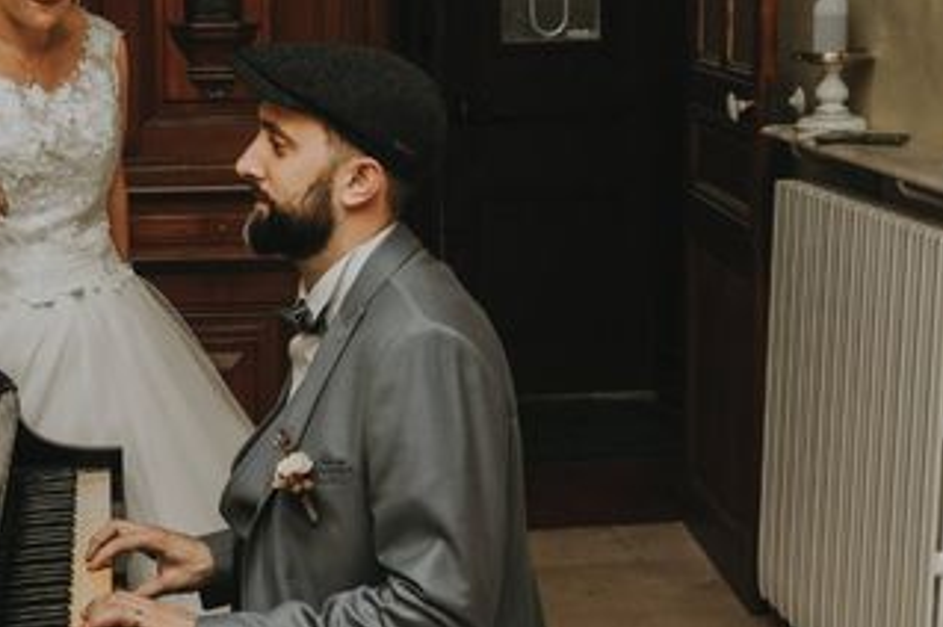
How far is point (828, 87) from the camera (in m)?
4.65
